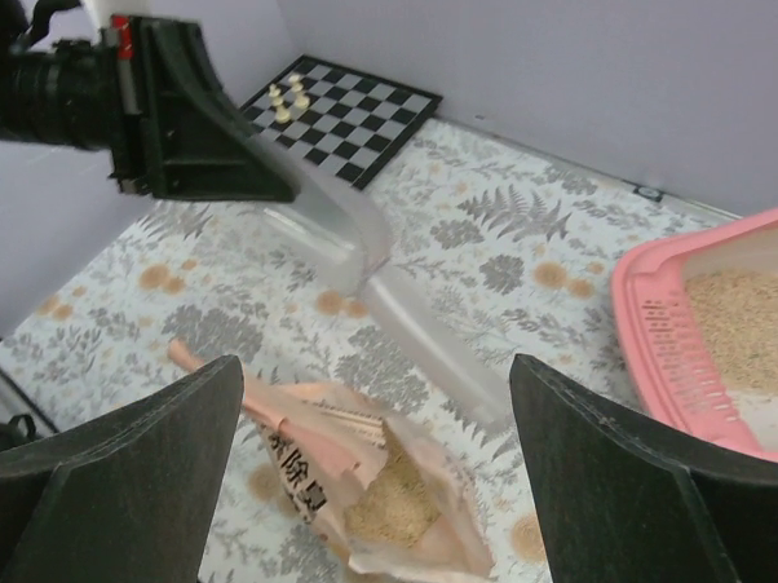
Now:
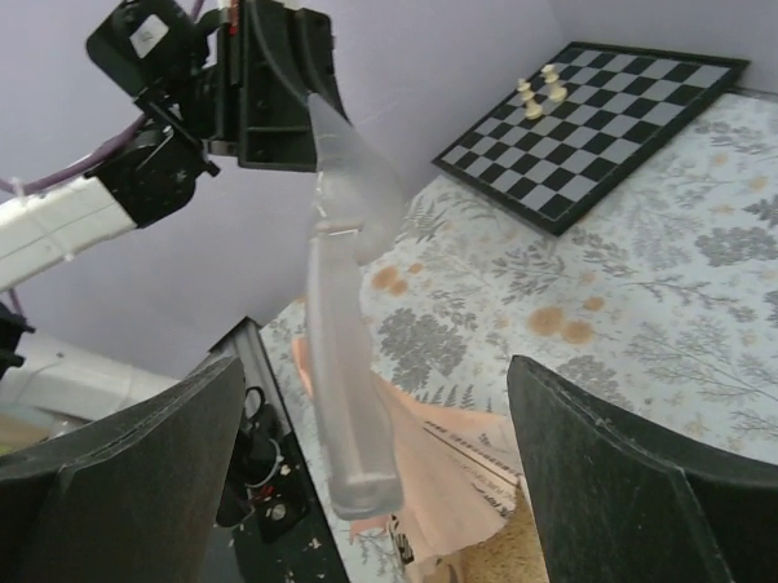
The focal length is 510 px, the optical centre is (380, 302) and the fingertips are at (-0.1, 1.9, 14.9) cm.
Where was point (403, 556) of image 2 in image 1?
[311, 505]
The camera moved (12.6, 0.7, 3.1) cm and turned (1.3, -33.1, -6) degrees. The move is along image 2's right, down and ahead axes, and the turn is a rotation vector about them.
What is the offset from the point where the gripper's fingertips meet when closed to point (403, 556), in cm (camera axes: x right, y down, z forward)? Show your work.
Same point in image 1: (311, 505)
Lens distortion: small
Without the rotation = (311, 505) rotated by (-1.3, 33.1, 6) degrees = (597, 544)
Disparity in x = 597 − 403 = 194 px
Pixels from centre = 597 − 380 = 217 px
Depth = (focal length × move right − pixels from centre × move ahead) ÷ disparity = (510 × 12.6 − 217 × 3.1) ÷ 194 = (6426 − 672.7) ÷ 194 = 5753.3 ÷ 194 = 29.7 cm
Right of the camera = (x − centre x) × depth ÷ focal length = (403 − 380) × 29.7 ÷ 510 = 1.3 cm
Down from the camera = (y − centre y) × depth ÷ focal length = (556 − 302) × 29.7 ÷ 510 = 14.8 cm
From the fingertips = (right, down, depth) − fingertips = (1.3, 14.8, 29.7) − (-0.1, 1.9, 14.9) = (1.4, 12.9, 14.8) cm
Between the fingers? no
